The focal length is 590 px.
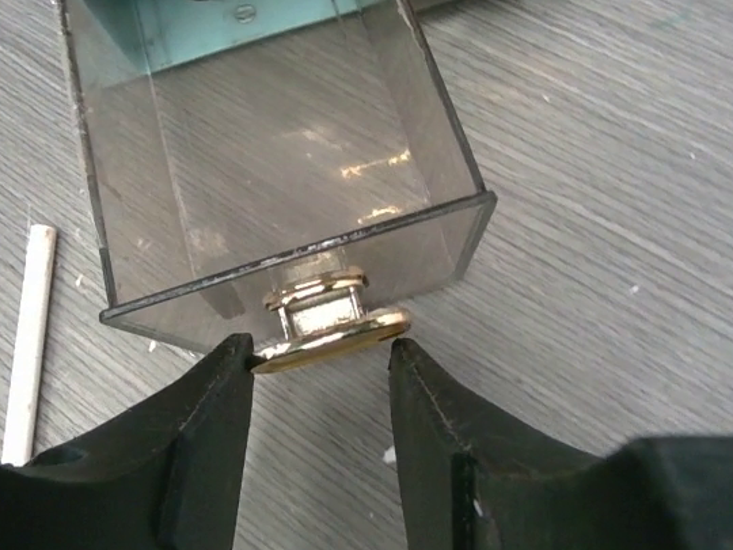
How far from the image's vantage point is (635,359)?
16.9 cm

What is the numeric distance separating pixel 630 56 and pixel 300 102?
0.353 ft

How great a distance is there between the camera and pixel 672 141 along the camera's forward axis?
18.4 cm

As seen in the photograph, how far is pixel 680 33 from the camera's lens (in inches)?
7.63

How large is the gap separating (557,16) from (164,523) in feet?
0.640

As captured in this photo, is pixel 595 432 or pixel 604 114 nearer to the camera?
pixel 595 432

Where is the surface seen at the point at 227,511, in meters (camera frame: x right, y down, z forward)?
(-0.025, 0.043, 0.104)

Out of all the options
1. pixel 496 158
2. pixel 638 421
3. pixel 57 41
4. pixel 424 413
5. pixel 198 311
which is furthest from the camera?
pixel 57 41

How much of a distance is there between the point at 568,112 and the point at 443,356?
0.087m

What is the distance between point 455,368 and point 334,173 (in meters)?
0.072

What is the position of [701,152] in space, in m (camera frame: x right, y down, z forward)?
(0.101, -0.037, 0.183)

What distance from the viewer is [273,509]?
164 millimetres

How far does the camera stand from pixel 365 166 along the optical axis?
0.189 meters

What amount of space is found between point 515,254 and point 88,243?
13.7 cm

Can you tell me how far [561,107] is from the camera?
0.190 m

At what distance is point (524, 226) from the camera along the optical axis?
0.181 m

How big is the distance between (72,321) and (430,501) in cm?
14.2

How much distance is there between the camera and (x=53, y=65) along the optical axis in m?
0.208

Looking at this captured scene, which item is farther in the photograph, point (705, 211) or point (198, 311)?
point (705, 211)

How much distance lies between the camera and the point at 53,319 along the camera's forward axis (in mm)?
183

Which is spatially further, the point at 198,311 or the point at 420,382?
the point at 198,311

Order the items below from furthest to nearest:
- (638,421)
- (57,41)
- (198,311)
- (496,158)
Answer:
(57,41) > (496,158) > (638,421) > (198,311)

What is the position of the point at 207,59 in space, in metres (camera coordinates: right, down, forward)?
(-0.056, -0.076, 0.204)
